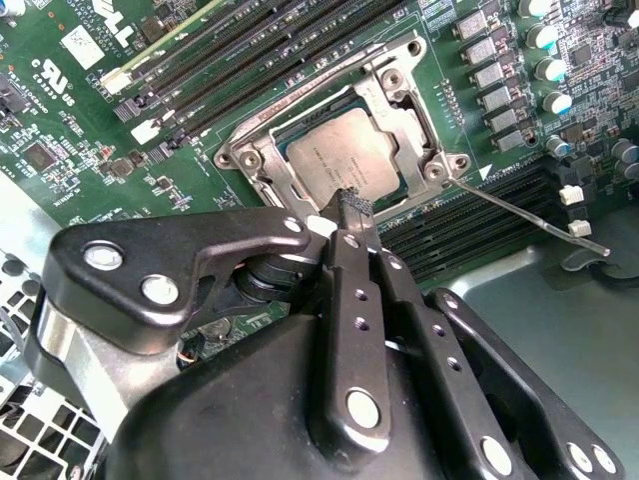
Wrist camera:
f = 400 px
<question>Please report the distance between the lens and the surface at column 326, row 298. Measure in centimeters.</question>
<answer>Approximately 9.2 centimeters.</answer>
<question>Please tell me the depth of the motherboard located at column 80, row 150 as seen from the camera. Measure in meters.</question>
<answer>Approximately 0.180 meters.</answer>
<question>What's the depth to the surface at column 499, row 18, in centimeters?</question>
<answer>Approximately 15.2 centimeters.</answer>
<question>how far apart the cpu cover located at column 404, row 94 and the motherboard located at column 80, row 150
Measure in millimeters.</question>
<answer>Approximately 148 millimeters.</answer>
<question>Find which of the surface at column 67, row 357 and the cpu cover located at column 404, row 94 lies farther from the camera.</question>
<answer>The cpu cover located at column 404, row 94.</answer>
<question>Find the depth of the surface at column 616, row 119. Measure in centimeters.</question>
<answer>Approximately 17.3 centimeters.</answer>
